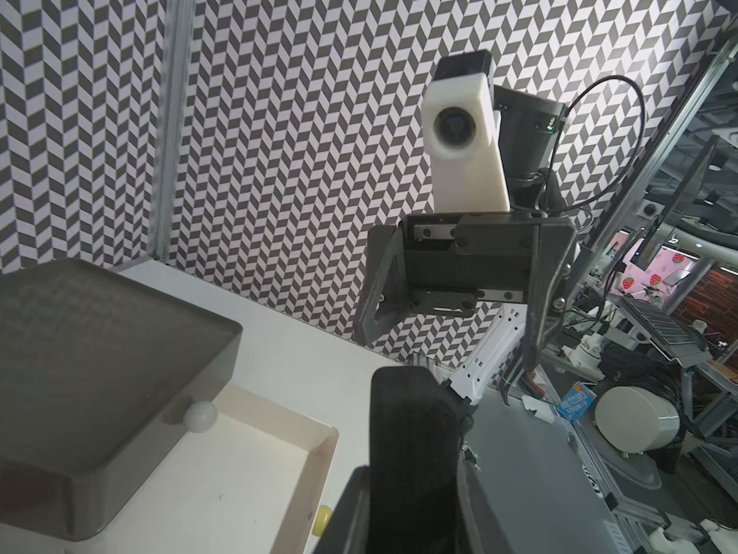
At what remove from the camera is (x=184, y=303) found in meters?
0.396

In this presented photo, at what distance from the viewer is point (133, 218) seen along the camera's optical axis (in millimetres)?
769

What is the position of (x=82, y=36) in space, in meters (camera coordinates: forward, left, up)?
(0.551, 0.447, 0.352)

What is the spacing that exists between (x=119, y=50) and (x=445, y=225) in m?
0.725

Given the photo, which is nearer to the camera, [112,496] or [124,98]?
[112,496]

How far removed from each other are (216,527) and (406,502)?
0.366 metres

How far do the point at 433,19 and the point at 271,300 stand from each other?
723 mm

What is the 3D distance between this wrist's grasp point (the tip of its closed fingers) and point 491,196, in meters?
0.158

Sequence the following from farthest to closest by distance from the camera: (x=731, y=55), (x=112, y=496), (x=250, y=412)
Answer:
(x=731, y=55), (x=250, y=412), (x=112, y=496)

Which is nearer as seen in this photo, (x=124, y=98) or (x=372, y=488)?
(x=372, y=488)

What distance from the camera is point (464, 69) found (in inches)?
6.40

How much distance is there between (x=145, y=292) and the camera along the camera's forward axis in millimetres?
386

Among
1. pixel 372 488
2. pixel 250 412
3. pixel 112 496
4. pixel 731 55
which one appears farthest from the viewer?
pixel 731 55

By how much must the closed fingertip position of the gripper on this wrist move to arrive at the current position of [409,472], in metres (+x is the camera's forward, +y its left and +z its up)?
(-0.012, -0.003, 0.006)

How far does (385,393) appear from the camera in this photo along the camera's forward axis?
0.296ft

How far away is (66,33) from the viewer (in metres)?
0.529

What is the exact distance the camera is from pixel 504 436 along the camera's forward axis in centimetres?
65.3

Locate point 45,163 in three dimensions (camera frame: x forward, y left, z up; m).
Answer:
(0.557, 0.518, 0.169)

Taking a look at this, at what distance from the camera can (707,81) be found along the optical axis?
0.562m

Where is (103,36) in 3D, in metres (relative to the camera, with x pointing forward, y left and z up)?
(0.579, 0.439, 0.372)

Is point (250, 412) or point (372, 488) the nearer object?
point (372, 488)

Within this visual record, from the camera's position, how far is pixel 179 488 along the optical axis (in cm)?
34.9

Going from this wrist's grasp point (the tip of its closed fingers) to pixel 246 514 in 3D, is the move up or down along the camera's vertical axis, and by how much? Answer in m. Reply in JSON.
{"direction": "down", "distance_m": 0.200}

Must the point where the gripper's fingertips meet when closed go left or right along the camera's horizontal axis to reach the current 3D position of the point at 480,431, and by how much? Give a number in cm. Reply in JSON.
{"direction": "right", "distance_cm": 23.4}

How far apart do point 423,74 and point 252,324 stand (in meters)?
0.646

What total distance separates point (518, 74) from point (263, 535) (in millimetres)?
832

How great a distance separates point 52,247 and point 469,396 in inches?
31.00
